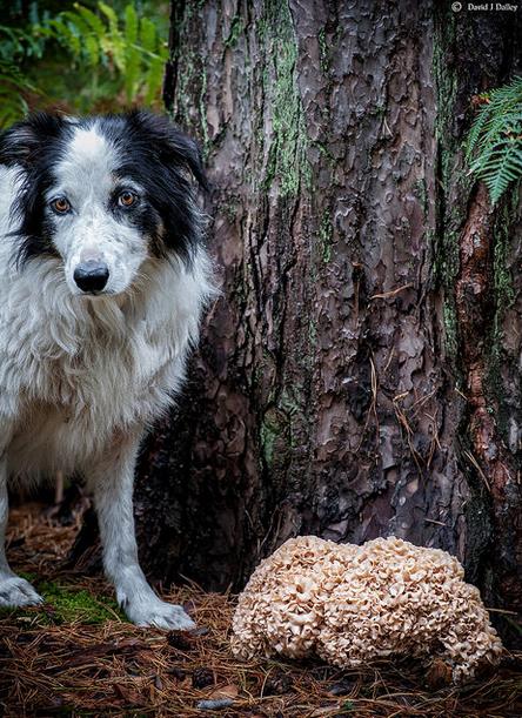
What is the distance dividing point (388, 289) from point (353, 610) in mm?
1293

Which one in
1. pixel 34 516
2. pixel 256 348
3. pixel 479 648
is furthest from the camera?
pixel 34 516

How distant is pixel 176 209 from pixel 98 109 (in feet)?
8.99

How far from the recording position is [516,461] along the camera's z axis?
3314mm

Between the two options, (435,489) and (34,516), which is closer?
(435,489)

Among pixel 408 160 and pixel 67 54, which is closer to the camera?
pixel 408 160

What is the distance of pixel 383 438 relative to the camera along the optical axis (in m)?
3.40

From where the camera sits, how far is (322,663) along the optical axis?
3020 mm

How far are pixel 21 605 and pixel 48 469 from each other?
2.26 ft

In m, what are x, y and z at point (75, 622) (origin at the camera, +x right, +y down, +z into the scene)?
(-0.80, 1.14, 3.44)

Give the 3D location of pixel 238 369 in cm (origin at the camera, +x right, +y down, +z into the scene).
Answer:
(-10, 5, 364)

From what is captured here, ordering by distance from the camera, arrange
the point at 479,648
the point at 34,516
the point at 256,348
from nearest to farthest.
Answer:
the point at 479,648 → the point at 256,348 → the point at 34,516

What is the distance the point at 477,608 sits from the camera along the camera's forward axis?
3018 mm

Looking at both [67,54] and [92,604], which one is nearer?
[92,604]

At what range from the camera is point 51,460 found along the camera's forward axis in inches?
150

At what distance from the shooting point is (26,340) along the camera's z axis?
10.7 ft

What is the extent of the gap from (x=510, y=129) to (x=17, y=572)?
319 centimetres

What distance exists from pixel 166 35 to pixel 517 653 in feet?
16.3

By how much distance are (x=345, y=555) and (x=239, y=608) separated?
1.59 feet

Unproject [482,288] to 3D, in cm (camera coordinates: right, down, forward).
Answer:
(91, -29, 326)

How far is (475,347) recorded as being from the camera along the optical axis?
331cm

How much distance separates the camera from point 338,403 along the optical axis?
11.2 ft

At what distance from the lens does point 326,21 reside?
320cm
